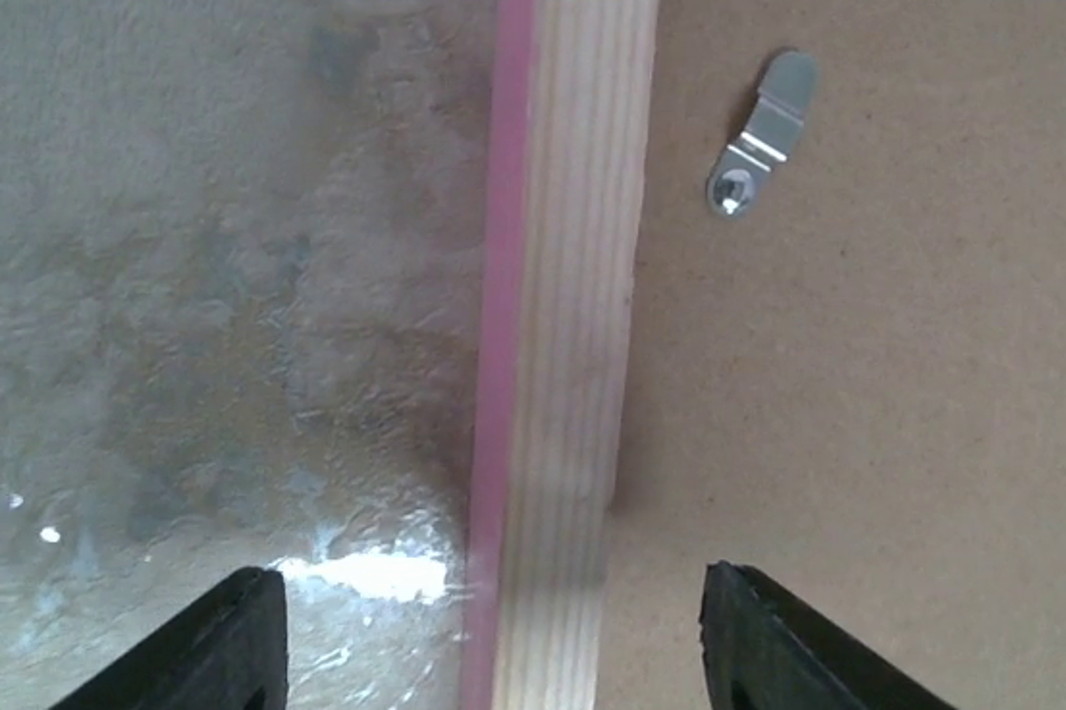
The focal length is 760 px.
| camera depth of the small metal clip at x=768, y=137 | 11 centimetres. |
